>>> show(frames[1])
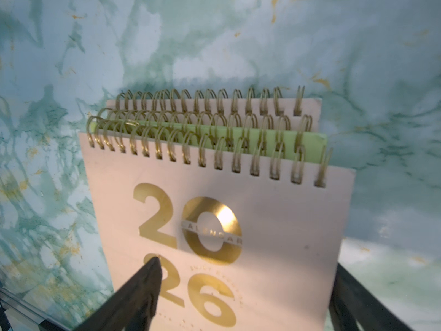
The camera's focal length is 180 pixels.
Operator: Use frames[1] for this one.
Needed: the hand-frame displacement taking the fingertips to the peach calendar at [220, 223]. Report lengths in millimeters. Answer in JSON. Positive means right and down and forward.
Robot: {"right_mm": -9, "down_mm": -22, "forward_mm": 6}
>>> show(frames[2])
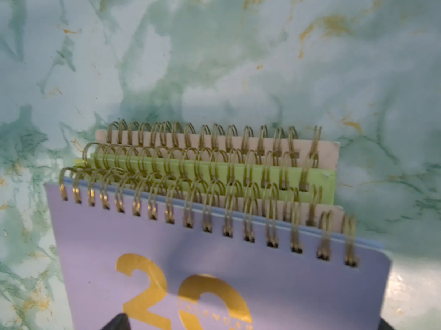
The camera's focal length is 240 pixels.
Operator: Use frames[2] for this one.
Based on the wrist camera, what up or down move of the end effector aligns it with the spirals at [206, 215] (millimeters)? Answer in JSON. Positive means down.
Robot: {"down_mm": -39}
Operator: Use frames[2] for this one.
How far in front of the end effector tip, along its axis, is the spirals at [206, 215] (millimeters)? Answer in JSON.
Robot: {"value_mm": 15}
